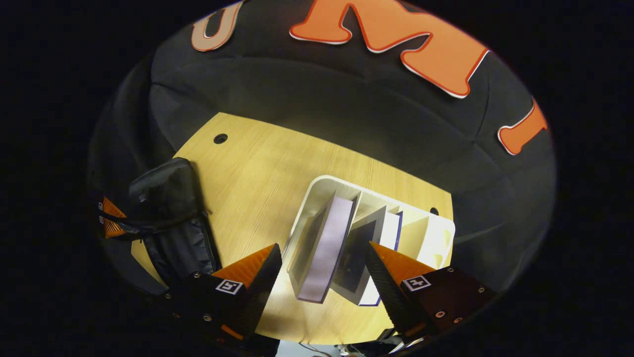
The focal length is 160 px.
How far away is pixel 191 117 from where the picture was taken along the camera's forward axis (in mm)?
546

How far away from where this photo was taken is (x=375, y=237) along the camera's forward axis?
0.612 feet

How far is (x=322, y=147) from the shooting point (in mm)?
528

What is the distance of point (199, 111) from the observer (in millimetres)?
527

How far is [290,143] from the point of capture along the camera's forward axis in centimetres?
51.8

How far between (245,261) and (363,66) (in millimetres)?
395

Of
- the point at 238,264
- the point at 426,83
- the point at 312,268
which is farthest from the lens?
the point at 426,83

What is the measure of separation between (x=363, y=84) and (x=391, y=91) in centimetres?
6.4

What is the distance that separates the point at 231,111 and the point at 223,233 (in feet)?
1.679

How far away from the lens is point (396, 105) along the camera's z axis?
0.969ft

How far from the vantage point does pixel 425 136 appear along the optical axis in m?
0.333

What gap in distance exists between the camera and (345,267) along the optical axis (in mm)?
216

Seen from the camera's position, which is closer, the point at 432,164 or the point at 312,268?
the point at 312,268

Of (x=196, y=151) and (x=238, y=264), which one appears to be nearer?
(x=238, y=264)

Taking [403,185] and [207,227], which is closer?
[207,227]

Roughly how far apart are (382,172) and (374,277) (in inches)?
18.27

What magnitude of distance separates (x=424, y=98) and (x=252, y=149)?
1.694ft

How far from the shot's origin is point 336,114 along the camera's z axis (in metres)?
0.397

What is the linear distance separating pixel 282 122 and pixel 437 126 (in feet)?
1.579

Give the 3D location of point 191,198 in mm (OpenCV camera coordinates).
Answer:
(-332, 46, 318)

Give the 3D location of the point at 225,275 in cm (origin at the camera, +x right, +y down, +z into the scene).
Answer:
(-6.5, 7.4, 7.9)

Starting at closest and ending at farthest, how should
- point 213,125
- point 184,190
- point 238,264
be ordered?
point 238,264 < point 184,190 < point 213,125

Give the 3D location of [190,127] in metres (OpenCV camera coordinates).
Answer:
(-0.605, -0.295, 0.527)
